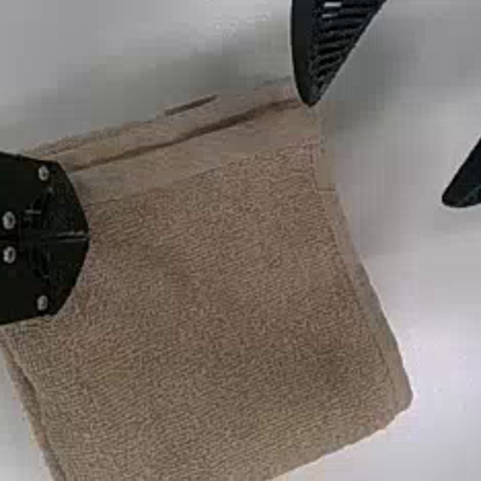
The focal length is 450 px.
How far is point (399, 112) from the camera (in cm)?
27.1
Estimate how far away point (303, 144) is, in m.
0.221
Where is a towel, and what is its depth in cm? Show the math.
Position in the image: (210, 371)
Edge pixels: (9, 363), (349, 245)
Size in the image = √((349 − 9)² + (363 − 245)²) = 360 px
True size ≈ 16.9 cm
Depth = focal length × true size ÷ size in the image = 450 × 16.9 ÷ 360 = 21.1 cm
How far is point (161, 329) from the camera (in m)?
0.207
